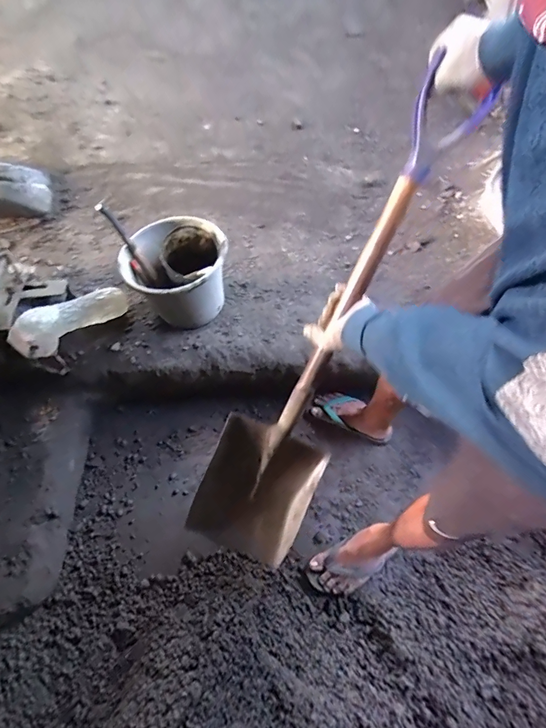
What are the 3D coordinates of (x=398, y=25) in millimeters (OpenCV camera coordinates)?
(584, -1576, 1845)

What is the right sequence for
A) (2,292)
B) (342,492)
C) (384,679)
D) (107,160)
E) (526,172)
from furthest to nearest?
1. (107,160)
2. (342,492)
3. (2,292)
4. (384,679)
5. (526,172)

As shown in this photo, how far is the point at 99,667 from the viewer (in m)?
0.848

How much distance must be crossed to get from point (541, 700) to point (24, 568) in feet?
3.578

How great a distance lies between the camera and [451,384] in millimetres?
293

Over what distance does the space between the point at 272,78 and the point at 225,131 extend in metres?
0.377

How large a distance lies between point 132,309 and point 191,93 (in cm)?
106.3

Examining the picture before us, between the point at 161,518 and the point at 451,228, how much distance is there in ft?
4.042

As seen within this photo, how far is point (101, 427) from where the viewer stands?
1.121 m

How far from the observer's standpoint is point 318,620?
37.42 inches

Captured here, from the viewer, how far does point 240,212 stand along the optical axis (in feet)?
4.269

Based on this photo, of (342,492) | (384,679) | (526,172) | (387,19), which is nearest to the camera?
(526,172)

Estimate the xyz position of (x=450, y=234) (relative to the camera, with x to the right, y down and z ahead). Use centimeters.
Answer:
(56.7, -41.1, 126.0)

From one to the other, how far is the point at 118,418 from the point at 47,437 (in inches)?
7.40

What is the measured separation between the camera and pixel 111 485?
1069mm

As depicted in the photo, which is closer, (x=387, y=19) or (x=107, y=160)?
(x=107, y=160)

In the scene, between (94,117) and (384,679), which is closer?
(384,679)

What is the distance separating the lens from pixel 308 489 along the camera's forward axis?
2.703 feet

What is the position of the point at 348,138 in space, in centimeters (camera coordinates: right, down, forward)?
(28.9, -86.5, 151.9)

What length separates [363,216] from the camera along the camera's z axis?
133.7cm

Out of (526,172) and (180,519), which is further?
(180,519)

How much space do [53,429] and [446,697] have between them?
105.4 cm

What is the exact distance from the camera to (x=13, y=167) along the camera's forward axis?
1296 mm
